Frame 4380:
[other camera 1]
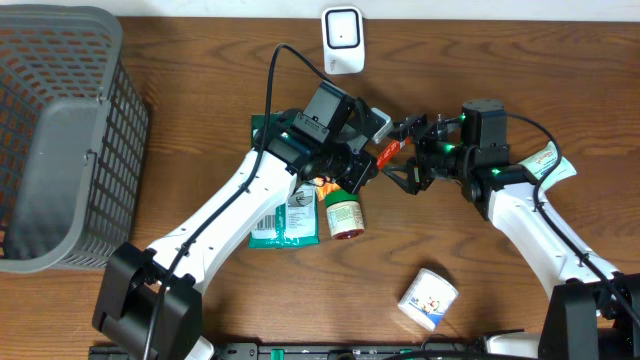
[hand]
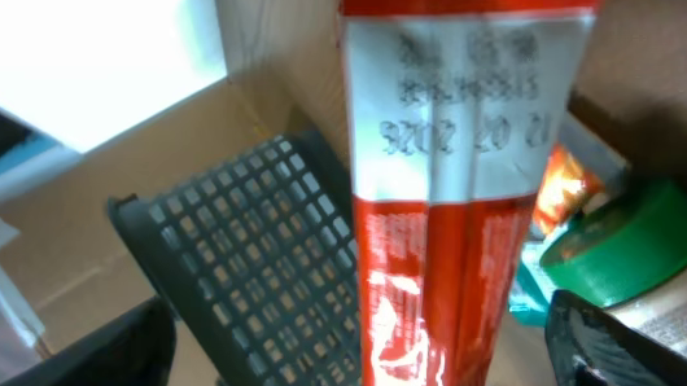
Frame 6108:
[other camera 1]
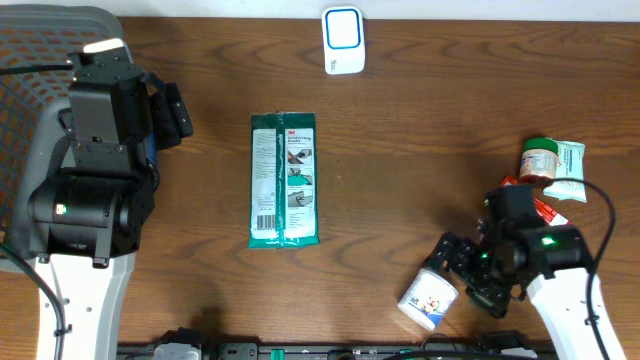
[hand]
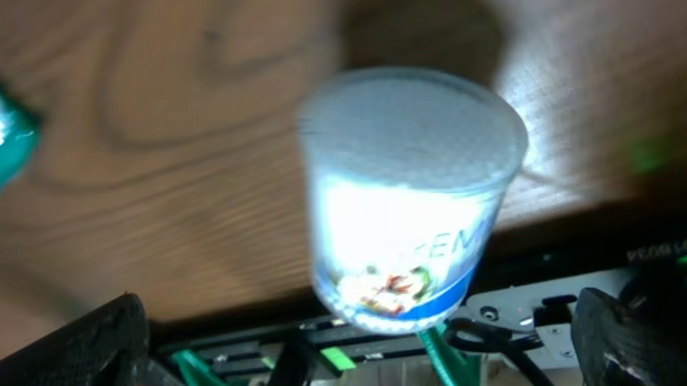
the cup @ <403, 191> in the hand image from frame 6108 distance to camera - 12.5cm
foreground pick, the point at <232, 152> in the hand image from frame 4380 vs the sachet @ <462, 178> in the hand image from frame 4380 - the sachet @ <462, 178> in the hand image from frame 4380
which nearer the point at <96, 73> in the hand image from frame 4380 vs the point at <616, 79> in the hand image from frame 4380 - the point at <616, 79> in the hand image from frame 4380
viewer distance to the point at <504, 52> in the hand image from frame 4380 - 6.0cm
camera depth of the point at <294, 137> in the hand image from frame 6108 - 21.8cm
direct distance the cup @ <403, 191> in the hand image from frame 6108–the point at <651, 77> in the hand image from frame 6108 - 11.1cm
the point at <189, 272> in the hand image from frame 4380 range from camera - 50.2cm
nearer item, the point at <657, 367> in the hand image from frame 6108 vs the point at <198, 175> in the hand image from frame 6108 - the point at <657, 367> in the hand image from frame 6108
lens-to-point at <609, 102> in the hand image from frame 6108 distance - 16.3cm
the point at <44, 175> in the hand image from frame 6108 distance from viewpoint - 30.1cm
